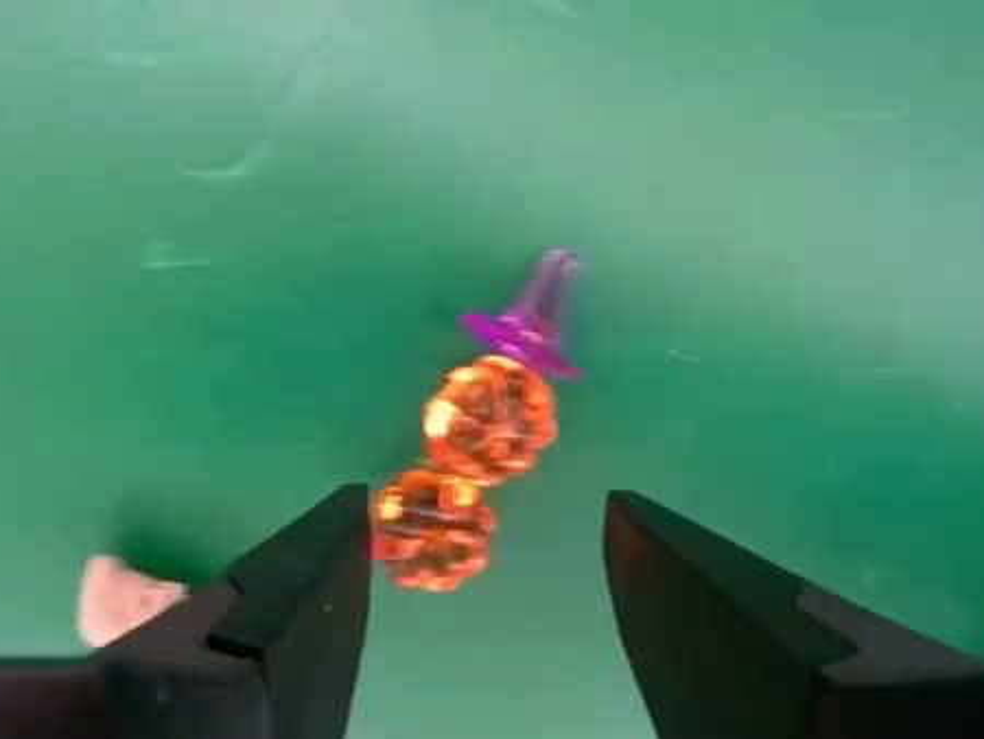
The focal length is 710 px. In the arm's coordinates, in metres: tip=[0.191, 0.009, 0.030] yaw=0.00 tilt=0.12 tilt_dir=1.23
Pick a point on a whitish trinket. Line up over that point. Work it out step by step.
Whitish trinket: at (125, 593)
Spot straight below the gripper: (488, 494)
Error right in the picture ~ -0.065 m
Error up in the picture ~ -0.022 m
Picture right, in the arm's axes = (cos(yaw), sin(yaw)) = (cos(0.00), sin(0.00)) = (1.000, 0.000)
Picture up, in the arm's axes = (-sin(yaw), cos(yaw)) = (0.000, 1.000)
Move = error right * picture right + error up * picture up = -0.065 * (1.000, 0.000) + (-0.022) * (0.000, 1.000) = (-0.065, -0.022) m
Target = tip + move = (0.191, 0.009) + (-0.065, -0.022) = (0.126, -0.013) m
Distance to move = sqrt((-0.065)**2 + (-0.022)**2) = 0.069 m
Lined up before moving (within 0.02 m)? 0.069 >= 0.02, so no
